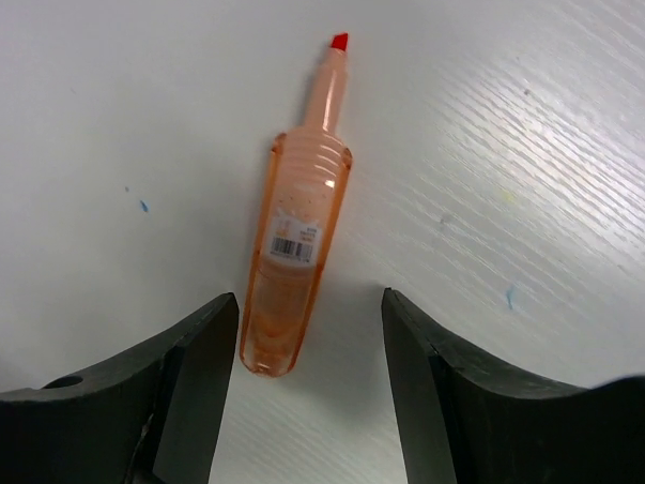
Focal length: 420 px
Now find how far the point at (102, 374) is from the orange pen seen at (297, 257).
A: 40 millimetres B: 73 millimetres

B

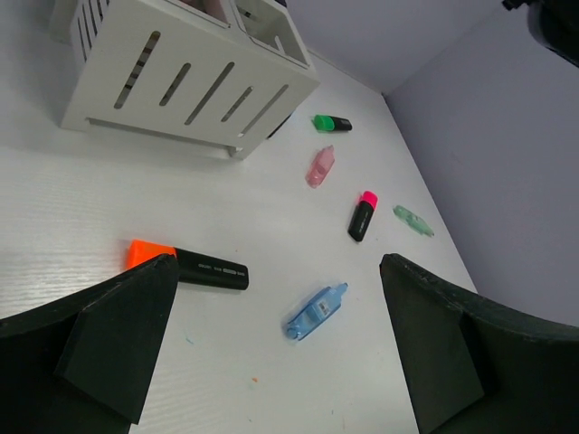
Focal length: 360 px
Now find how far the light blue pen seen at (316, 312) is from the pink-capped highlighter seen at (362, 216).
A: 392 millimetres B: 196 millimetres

B

